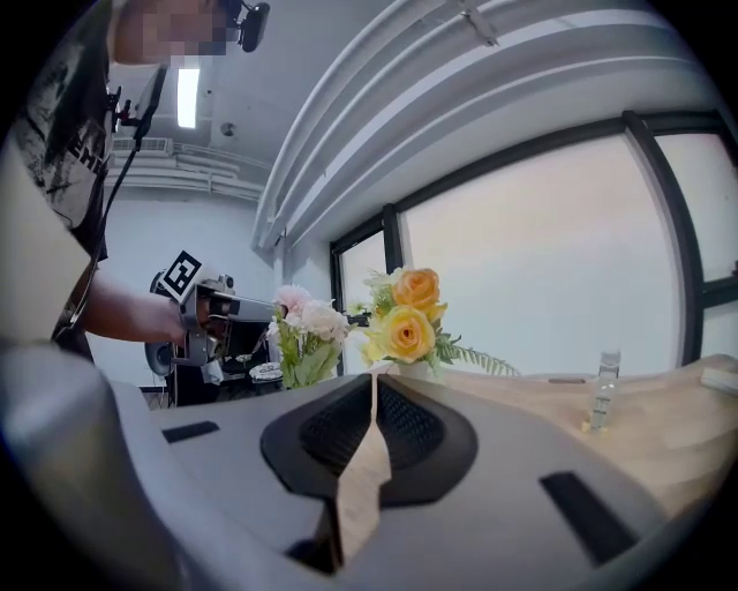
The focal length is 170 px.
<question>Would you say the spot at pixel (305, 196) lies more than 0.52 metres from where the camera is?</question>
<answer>yes</answer>
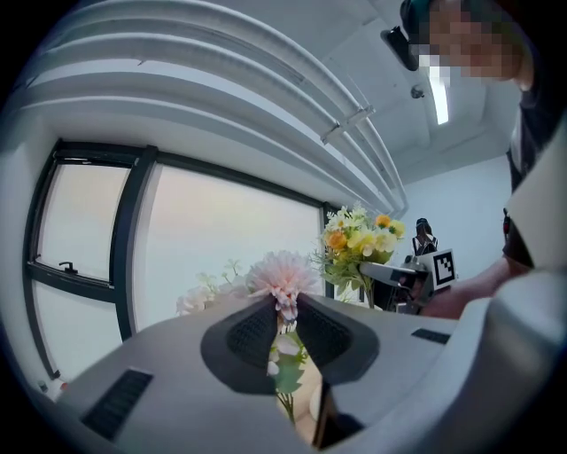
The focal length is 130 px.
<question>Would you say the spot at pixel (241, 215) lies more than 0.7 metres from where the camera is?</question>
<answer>yes</answer>
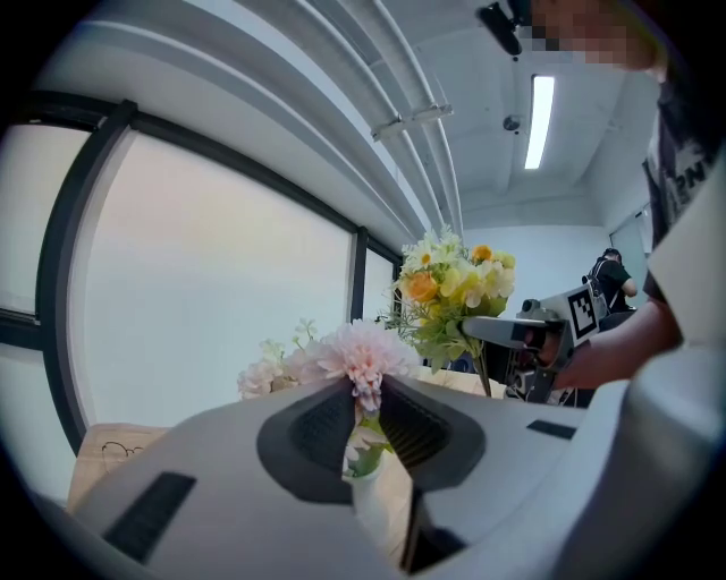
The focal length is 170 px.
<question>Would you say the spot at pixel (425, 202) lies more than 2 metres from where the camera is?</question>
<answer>no</answer>
